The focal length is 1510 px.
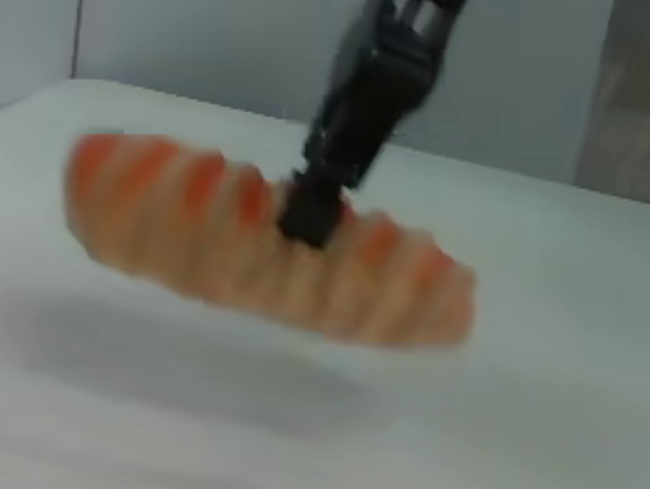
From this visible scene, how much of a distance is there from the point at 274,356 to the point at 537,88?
1.414ft

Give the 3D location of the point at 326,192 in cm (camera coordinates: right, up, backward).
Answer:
(0.0, 1.6, -46.6)

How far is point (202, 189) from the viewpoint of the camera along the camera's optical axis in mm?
486

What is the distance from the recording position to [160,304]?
0.627 meters

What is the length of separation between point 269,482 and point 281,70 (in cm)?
42.8

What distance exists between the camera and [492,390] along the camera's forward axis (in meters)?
0.594

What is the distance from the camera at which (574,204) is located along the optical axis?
80.7 centimetres

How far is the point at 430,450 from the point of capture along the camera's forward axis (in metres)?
0.545

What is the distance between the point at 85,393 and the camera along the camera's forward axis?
0.551 meters

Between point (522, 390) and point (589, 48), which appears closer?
point (522, 390)

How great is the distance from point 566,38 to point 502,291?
325 mm

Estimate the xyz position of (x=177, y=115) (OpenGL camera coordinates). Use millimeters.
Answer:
(-84, 73, -856)

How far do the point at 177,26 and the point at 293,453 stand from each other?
416mm

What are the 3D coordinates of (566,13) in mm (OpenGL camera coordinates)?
(153, 147, -952)

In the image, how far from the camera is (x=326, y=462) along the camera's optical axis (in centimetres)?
52.8

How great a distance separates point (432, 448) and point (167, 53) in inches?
16.37

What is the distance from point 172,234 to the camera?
1.590 ft

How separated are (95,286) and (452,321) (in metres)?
0.195

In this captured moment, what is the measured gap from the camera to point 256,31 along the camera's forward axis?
0.888 m
